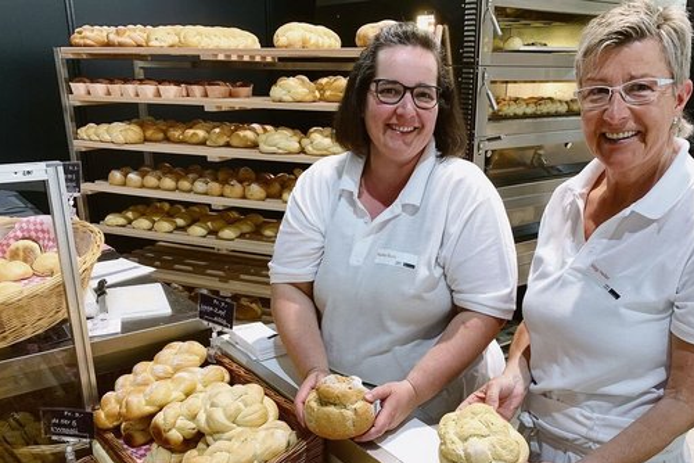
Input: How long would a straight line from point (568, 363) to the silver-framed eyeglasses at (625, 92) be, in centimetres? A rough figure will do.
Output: 45 cm.
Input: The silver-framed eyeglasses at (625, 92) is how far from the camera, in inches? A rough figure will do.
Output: 47 in.
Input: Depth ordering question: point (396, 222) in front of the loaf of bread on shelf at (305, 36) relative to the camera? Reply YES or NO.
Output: YES.
